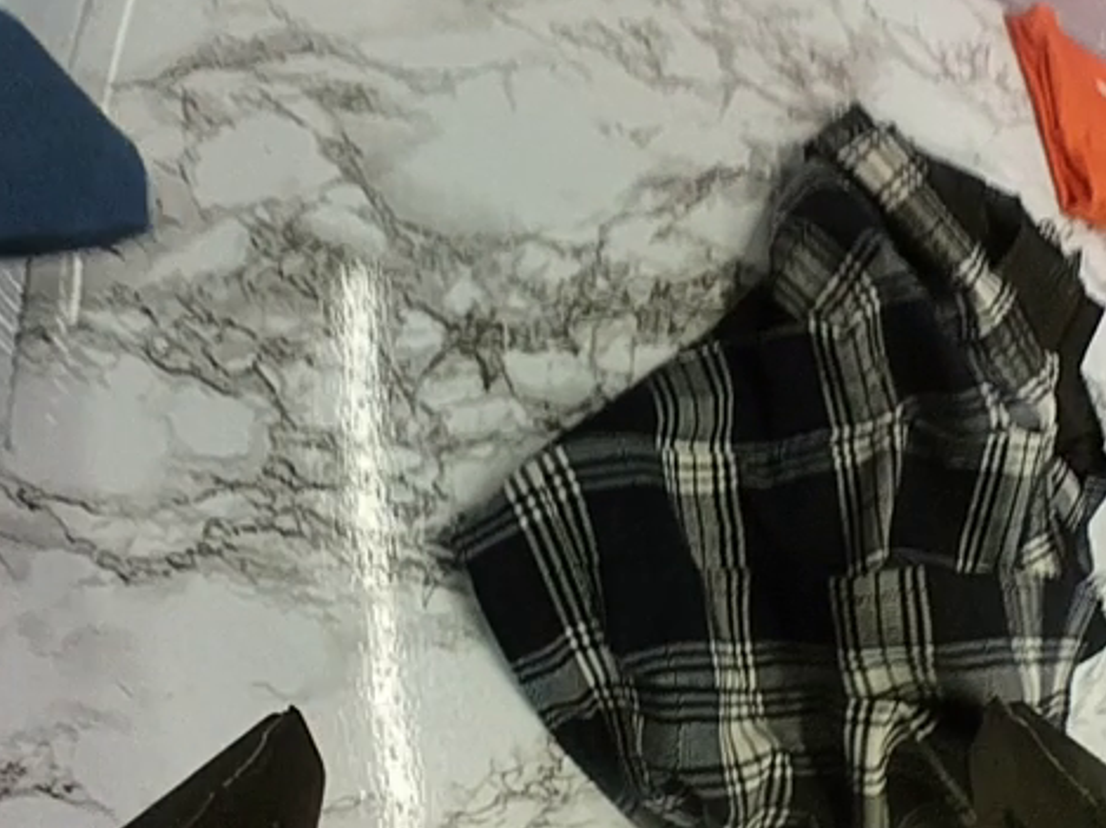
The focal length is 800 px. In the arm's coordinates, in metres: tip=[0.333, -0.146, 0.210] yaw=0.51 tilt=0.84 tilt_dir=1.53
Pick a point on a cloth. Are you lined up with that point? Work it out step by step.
Cloth: pixel (762, 586)
Where the gripper would land if lowered straight down: (366, 631)
Error right in the image ≈ 0.152 m
Error up in the image ≈ 0.016 m
Image right, in the arm's axes = (cos(yaw), sin(yaw)) = (cos(0.51), sin(0.51)) = (0.873, 0.488)
Image up, in the arm's axes = (-sin(yaw), cos(yaw)) = (-0.488, 0.873)
Move = error right × image right + error up × image up = 0.152 × (0.873, 0.488) + 0.016 × (-0.488, 0.873) = (0.125, 0.088) m
Goal = tip + move = (0.333, -0.146) + (0.125, 0.088) = (0.458, -0.058) m
Length of the move = √(0.125² + 0.088²) = 0.153 m
Lined up (within 0.02 m)? 0.153 ≥ 0.02, so no
